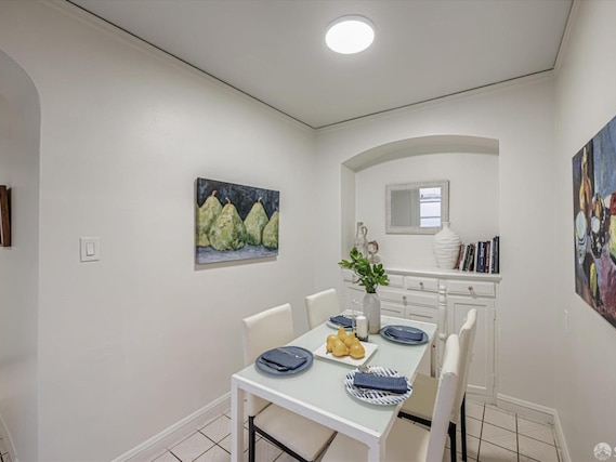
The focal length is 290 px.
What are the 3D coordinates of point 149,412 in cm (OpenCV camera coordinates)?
(-95, 110, 180)

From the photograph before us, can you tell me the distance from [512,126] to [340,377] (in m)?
2.17

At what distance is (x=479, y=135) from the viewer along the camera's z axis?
2.25m

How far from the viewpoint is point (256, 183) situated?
250 centimetres

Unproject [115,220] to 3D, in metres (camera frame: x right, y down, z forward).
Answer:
(-1.06, -0.06, 1.65)

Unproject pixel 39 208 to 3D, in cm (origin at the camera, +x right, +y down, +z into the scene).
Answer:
(-123, -10, 140)

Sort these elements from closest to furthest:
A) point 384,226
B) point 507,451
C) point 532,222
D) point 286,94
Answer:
1. point 507,451
2. point 532,222
3. point 286,94
4. point 384,226

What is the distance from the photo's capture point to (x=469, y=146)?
258 centimetres

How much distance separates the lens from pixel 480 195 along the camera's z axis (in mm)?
2553

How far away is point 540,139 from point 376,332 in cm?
181

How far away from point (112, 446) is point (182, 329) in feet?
2.18

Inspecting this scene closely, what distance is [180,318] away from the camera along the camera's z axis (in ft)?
6.43

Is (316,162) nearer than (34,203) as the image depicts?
No

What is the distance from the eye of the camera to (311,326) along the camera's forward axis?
2.05m

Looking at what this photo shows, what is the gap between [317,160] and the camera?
3.19 meters

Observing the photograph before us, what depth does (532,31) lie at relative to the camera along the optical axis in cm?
158

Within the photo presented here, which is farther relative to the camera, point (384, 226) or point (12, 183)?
point (384, 226)

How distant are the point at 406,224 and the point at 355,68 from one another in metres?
1.55

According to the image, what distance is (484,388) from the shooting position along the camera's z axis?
222 centimetres

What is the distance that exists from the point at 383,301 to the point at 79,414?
220cm

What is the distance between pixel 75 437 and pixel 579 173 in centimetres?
276

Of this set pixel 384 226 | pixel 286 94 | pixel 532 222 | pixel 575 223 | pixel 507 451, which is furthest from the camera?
pixel 384 226

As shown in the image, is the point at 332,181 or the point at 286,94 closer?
the point at 286,94
